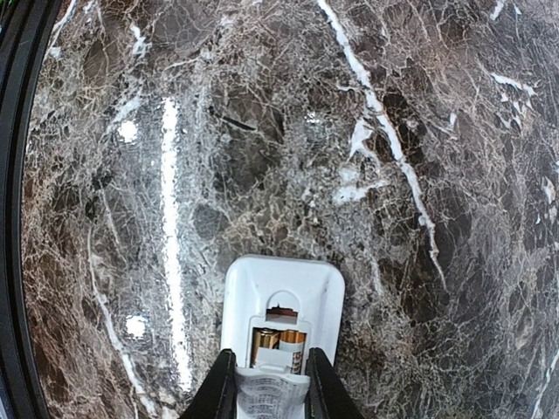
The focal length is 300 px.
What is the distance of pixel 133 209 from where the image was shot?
0.457ft

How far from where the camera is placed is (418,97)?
0.137m

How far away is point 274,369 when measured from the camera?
78 millimetres

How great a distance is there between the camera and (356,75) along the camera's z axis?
0.140 metres

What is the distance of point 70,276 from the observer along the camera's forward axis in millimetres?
138

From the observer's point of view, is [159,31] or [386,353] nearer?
[386,353]

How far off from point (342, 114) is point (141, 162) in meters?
0.103

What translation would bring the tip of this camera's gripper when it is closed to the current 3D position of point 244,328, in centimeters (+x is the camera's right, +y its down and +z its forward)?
(-1.1, -0.5, 1.9)

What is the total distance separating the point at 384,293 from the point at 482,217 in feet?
0.222

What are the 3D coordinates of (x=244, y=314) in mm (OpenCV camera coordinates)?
(-11, 41, 113)

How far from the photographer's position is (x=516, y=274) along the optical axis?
12.6cm

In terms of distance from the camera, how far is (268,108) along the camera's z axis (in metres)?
0.140

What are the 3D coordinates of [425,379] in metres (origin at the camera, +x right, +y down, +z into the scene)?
(0.081, 0.088, 0.125)

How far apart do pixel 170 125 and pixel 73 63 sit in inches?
3.74

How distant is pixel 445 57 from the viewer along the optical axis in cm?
13.9

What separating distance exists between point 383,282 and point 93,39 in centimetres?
22.5

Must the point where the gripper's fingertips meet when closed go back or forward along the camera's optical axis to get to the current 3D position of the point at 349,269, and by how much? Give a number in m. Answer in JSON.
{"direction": "forward", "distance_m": 0.038}

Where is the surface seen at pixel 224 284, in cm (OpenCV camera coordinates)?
(-2.2, 3.4, 13.4)

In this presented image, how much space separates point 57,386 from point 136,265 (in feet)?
0.355

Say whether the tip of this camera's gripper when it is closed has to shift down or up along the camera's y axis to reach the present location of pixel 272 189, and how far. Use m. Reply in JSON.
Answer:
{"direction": "up", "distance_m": 0.061}

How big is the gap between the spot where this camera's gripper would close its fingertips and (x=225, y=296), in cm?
3.4

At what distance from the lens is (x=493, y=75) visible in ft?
0.448

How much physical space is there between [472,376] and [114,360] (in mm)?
197
